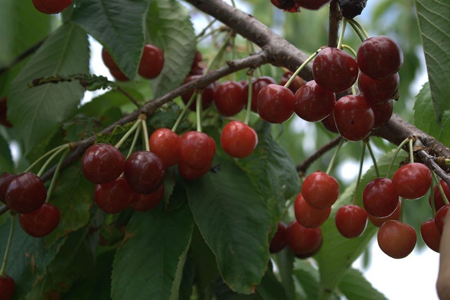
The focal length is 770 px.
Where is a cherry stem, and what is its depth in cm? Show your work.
Location: (301, 67)
Opposite edges: (284, 86), (319, 48)
Size in the image = sqrt((319 - 284)^2 + (86 - 48)^2) = 52 px
True size: about 2.4 cm
Distance from the camera = focal length * true size / size in the image = 770 * 2.4 / 52 = 35.5 cm
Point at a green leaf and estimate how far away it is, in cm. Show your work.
Location: (232, 223)
Opposite edges: (216, 155), (252, 291)
Size in the image = sqrt((252 - 216)^2 + (291 - 155)^2) = 141 px
True size: about 7.3 cm
Distance from the camera = focal length * true size / size in the image = 770 * 7.3 / 141 = 39.9 cm
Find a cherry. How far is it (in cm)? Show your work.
Location: (353, 117)
Opposite edges: (346, 95), (360, 139)
Size in the image = sqrt((360 - 346)^2 + (139 - 95)^2) = 46 px
True size: about 2.1 cm
Distance from the camera = focal length * true size / size in the image = 770 * 2.1 / 46 = 35.2 cm
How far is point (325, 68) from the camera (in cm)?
33.3
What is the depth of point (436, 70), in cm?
34.9
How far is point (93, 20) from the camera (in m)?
0.396
